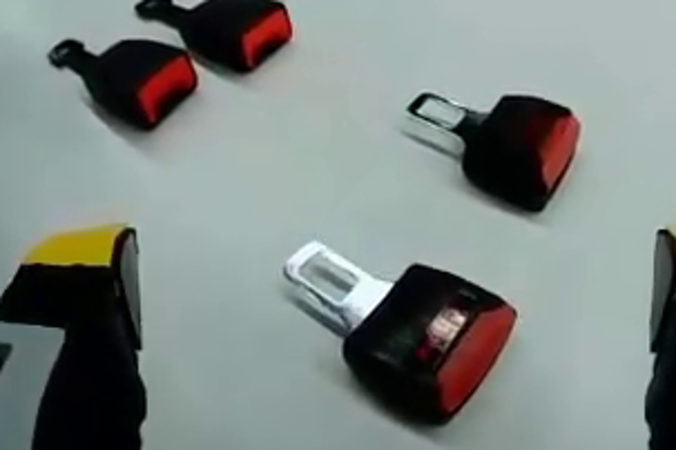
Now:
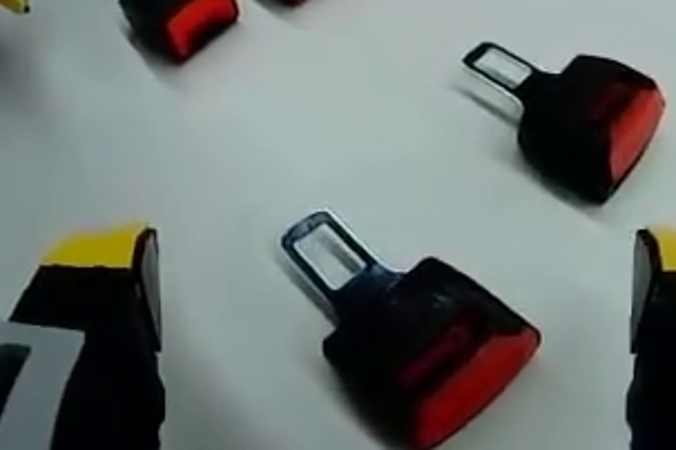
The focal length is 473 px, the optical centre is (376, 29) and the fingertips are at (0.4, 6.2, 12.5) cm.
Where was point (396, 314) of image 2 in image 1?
[397, 311]
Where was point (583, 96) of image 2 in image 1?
[513, 128]
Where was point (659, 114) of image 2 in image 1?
[576, 135]
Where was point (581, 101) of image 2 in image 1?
[511, 132]
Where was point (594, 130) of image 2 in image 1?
[526, 154]
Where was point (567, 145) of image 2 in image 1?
[505, 169]
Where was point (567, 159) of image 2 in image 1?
[506, 179]
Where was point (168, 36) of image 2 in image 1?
[138, 105]
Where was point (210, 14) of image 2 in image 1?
[174, 83]
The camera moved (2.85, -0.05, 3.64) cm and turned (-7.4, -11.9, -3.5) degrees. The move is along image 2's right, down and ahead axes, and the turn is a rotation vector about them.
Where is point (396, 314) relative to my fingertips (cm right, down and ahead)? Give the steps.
Same point in image 1: (397, 311)
Lens distortion: large, but it has little effect on this depth
With the camera's turn undone = (397, 311) rotated by (7.4, 11.9, 3.5) degrees = (478, 243)
Parallax in x = 478 - 396 = 82 px
Pixels from centre = 478 - 376 = 102 px
Depth = (focal length · move right - pixels from centre · move ahead) / parallax = (473 · 2.85 - 102 · 3.64) / 82 = (1348.05 - 371.28) / 82 = 976.77 / 82 = 11.9 cm
Right of the camera ≈ 0.6 cm
Down from the camera ≈ 8.3 cm
Offset = (right, down, depth) - fingertips = (0.6, 8.3, 11.9) - (0.4, 6.2, 12.5) = (0.2, 2.1, -0.6) cm
Between the fingers? no
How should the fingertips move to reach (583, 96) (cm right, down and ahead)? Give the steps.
Same point in image 1: (513, 128)
Lens distortion: too large to triangulate
Estimated depth ≈ 17.0 cm
Right of the camera ≈ 8.0 cm
Down from the camera ≈ 2.6 cm
Offset = (right, down, depth) - fingertips = (8.0, 2.6, 17.0) - (0.4, 6.2, 12.5) = (7.6, -3.6, 4.5) cm
Between the fingers? no
